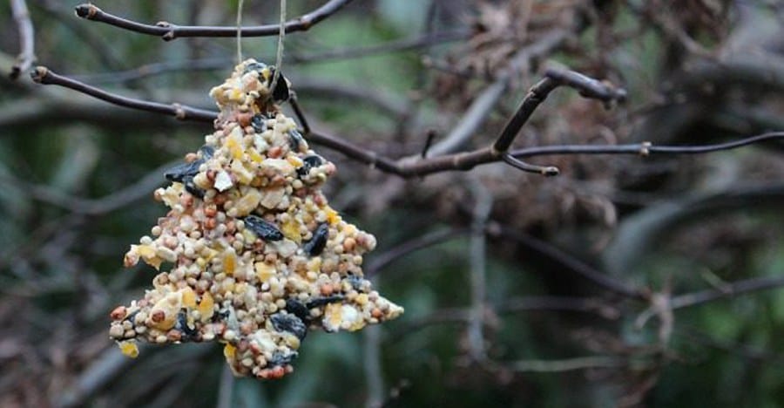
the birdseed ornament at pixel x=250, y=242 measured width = 0.085 meters
